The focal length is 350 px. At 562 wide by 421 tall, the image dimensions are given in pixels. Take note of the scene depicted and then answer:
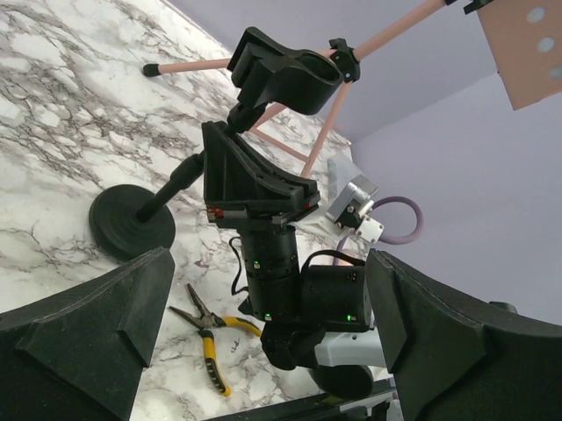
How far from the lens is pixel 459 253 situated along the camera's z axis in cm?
86.0

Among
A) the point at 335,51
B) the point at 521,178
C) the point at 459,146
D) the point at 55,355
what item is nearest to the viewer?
the point at 55,355

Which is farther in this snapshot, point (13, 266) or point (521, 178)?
point (521, 178)

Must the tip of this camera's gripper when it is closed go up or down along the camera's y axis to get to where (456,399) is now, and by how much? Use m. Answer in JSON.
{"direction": "down", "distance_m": 0.023}

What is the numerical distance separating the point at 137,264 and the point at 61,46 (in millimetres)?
484

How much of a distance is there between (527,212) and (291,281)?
0.714m

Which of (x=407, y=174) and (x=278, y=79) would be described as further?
(x=407, y=174)

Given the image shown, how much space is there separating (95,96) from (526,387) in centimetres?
55.0

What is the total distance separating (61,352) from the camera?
77mm

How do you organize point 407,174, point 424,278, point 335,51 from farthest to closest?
point 407,174
point 335,51
point 424,278

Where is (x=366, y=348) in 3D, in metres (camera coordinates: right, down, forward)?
(0.086, 0.139, 0.356)

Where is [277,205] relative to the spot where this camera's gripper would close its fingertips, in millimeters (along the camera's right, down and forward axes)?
(1, -27, 152)

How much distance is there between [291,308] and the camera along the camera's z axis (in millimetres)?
342

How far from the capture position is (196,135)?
0.600 meters

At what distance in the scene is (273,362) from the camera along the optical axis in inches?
14.94

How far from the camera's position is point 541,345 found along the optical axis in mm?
52

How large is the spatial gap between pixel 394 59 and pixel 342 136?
31.8 cm

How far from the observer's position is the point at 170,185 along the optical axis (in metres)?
0.378

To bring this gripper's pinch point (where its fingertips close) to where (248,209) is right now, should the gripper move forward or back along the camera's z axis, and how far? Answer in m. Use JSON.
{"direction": "forward", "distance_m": 0.167}

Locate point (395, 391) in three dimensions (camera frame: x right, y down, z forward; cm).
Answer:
(27.5, 43.5, 83.9)

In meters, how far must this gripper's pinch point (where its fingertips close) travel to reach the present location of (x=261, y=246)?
0.178

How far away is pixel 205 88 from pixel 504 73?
506 mm

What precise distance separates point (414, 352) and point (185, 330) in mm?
418

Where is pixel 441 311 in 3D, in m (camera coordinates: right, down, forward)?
(0.039, 0.024, 0.084)

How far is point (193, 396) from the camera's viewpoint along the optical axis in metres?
0.444

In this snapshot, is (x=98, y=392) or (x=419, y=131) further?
(x=419, y=131)

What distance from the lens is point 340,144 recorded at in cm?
107.0
